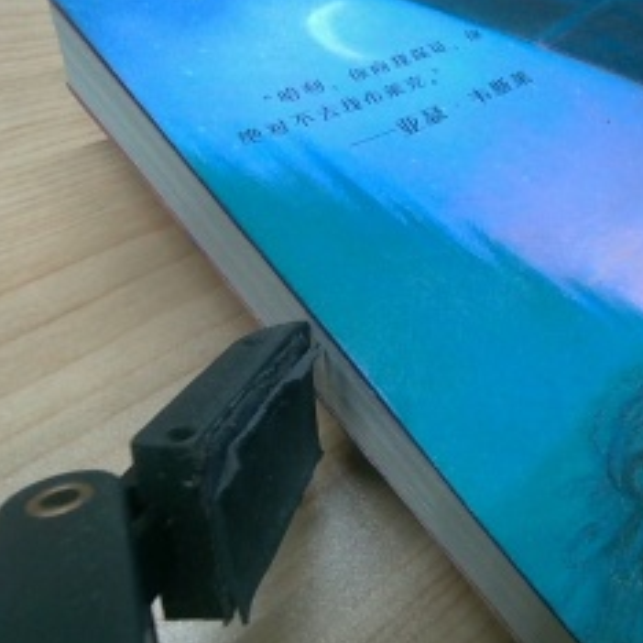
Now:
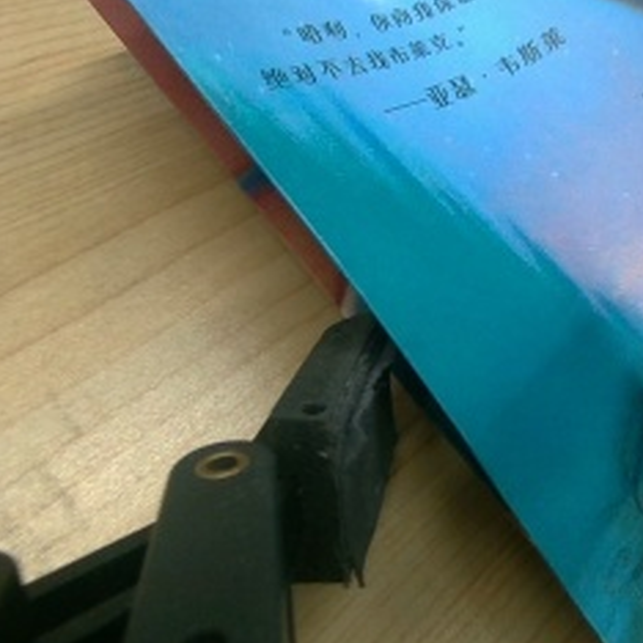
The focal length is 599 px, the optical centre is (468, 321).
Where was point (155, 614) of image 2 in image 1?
on the gripper
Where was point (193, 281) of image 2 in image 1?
[123, 311]
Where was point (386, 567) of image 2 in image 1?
[280, 609]
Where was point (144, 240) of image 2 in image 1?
[83, 274]
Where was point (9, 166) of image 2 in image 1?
out of view
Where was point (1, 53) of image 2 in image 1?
out of view
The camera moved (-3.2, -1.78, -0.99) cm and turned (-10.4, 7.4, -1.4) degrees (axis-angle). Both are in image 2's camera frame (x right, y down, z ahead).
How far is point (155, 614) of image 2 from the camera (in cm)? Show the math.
Same point in image 1: it moves with the camera, so can't triangulate
Depth ≈ 4.7 cm
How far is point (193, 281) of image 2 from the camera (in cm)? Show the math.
Same point in image 1: (123, 311)
Lens distortion: small
With the camera's turn undone = (123, 311) rotated by (10.4, -7.4, 1.4) degrees = (3, 184)
Disparity in x = 3 - 193 = -190 px
Pixels from centre = 3 - 468 = -465 px
Depth = (focal length × move right - pixels from centre × move ahead) / disparity = (599 × (-3.2) - (-465) × (-0.99)) / (-190) = (-1916.8 - 460.35) / (-190) = -2377.15 / (-190) = 12.5 cm
